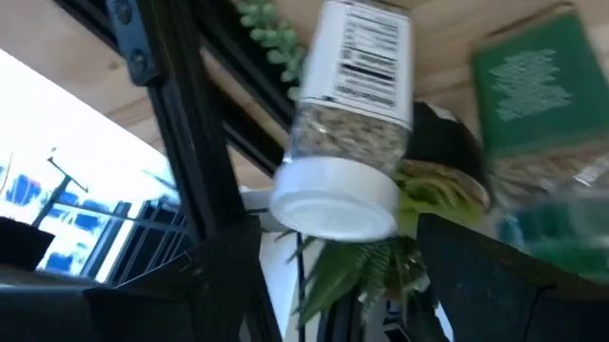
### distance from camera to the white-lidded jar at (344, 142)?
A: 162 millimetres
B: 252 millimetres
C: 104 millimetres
C

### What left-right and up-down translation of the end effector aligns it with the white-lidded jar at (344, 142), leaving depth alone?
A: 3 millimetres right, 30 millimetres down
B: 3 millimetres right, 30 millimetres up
B

